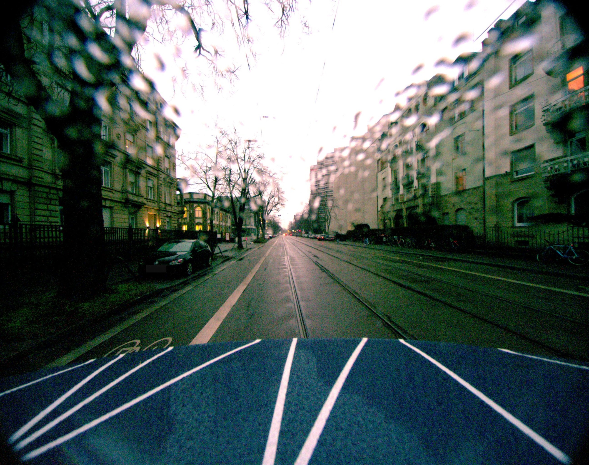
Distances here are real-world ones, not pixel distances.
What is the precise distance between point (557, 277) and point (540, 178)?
1166 centimetres

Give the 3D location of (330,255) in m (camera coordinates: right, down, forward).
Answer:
(2.49, 1.49, 14.69)

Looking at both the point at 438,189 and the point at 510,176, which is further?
the point at 438,189

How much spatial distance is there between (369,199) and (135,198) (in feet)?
129

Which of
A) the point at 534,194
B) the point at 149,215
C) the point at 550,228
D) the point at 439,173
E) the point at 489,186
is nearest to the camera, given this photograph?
the point at 550,228

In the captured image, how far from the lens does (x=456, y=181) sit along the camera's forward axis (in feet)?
67.9

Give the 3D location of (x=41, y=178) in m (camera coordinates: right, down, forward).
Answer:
(-15.32, -3.40, 12.46)

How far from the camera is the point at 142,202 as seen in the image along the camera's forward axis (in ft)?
69.2

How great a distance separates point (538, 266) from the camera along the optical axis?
28.2 feet

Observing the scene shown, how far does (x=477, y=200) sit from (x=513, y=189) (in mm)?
2874

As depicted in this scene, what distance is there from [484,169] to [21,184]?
32.3 meters

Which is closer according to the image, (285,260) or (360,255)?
(285,260)

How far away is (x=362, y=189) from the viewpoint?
50892 millimetres

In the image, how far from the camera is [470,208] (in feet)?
62.7

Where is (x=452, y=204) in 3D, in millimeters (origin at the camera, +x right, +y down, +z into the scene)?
(15959, -3093, 21074)

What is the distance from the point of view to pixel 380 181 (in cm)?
3629

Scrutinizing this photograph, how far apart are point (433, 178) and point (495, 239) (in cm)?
918

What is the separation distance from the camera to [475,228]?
736 inches

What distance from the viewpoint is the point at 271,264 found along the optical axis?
36.8ft

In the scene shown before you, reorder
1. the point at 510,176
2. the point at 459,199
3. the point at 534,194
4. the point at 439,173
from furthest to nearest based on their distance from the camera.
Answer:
the point at 439,173
the point at 459,199
the point at 510,176
the point at 534,194

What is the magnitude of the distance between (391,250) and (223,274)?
47.2 feet

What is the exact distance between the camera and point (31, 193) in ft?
39.5

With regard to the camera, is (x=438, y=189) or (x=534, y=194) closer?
(x=534, y=194)
